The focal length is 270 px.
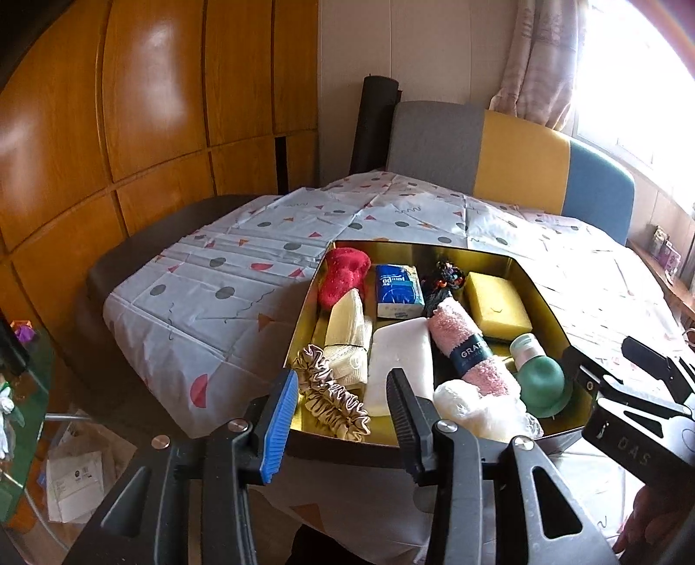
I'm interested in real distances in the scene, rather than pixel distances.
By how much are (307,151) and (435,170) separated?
2.349 ft

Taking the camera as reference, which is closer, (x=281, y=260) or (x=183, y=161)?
(x=281, y=260)

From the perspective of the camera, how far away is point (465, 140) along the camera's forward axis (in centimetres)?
81.7

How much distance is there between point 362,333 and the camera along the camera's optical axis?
254mm

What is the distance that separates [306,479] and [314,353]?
10.4 centimetres

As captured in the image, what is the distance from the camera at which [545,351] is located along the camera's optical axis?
23.8 centimetres

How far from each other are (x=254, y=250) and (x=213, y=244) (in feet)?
0.36

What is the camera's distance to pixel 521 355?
0.23 metres

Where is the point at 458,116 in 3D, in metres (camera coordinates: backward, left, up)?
(-0.795, -0.465, 0.744)

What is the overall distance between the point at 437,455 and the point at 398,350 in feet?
0.55

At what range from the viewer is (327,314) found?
0.32 metres

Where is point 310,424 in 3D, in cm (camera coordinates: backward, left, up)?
(-21.2, 2.6, -10.3)

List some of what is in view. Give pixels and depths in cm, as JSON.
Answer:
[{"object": "red fluffy sock", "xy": [343, 275], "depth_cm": 31.6}, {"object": "cream cloth", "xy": [348, 335], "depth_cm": 25.5}, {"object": "satin scrunchie", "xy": [334, 395], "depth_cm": 19.7}, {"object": "gold tray", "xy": [534, 307], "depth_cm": 27.2}, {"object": "blue tissue pack", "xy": [398, 290], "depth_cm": 30.1}, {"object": "white block", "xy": [399, 360], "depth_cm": 22.4}]

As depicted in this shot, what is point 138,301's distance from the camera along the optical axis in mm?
343

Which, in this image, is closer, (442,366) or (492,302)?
(442,366)

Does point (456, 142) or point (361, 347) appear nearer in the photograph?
point (361, 347)

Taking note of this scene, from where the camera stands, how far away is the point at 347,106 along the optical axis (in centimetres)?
117.1

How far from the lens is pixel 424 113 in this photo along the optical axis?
0.85m
